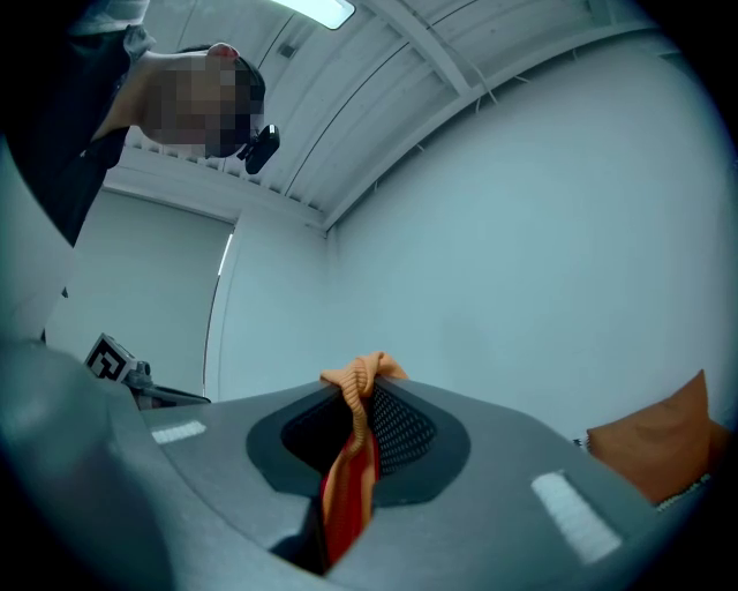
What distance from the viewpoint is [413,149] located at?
1.25 m

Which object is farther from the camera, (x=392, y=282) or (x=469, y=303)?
(x=392, y=282)

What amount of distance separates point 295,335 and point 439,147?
1.90 m

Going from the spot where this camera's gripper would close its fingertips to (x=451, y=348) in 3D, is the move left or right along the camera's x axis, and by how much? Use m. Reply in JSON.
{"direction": "right", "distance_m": 0.430}

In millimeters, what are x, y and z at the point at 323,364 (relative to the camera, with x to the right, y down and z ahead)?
(-399, 610, 1432)

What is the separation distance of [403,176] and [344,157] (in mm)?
574

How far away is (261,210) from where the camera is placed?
4.928ft

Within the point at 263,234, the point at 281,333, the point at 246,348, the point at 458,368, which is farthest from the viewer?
the point at 263,234

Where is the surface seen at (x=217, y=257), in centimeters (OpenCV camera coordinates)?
(-138.1, -32.9, 127.5)

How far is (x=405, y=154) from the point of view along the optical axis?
131.5 cm

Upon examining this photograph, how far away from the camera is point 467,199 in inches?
34.30

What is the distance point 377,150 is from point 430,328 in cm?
152.7

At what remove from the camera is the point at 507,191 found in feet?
2.28

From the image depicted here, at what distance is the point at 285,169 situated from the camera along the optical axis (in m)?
1.36

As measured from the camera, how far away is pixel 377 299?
127.8 centimetres

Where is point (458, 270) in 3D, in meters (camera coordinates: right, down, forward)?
(0.477, -0.126, 0.871)

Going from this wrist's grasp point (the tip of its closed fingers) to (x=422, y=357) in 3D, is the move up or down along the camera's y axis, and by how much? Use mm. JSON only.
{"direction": "down", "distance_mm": 306}

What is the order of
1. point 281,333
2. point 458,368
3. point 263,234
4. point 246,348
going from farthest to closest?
point 263,234, point 281,333, point 246,348, point 458,368

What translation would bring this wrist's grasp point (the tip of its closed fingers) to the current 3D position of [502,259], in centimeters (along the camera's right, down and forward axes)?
(64.1, -22.0, 60.1)

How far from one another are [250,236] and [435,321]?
5.426 ft

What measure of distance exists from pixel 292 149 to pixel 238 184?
0.64 meters

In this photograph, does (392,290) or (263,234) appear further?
(263,234)

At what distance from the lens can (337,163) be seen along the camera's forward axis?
55.00 inches

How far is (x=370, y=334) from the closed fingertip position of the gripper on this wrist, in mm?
1189

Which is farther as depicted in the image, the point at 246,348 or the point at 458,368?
the point at 246,348

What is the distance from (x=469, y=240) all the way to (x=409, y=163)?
0.94 meters

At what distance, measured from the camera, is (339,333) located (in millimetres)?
1545
